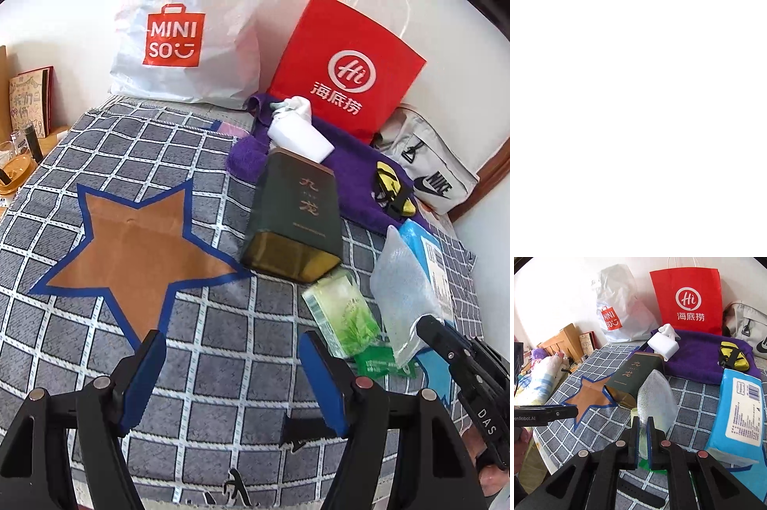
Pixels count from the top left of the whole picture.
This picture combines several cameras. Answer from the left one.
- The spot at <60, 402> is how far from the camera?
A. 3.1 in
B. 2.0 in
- B
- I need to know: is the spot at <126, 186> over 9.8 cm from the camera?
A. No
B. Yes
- B
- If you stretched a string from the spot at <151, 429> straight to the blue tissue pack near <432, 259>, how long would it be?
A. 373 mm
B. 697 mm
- A
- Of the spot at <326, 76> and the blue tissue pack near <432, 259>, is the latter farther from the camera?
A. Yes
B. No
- B
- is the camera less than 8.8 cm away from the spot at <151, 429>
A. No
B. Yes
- A
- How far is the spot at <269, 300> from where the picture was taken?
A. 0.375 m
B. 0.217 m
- B
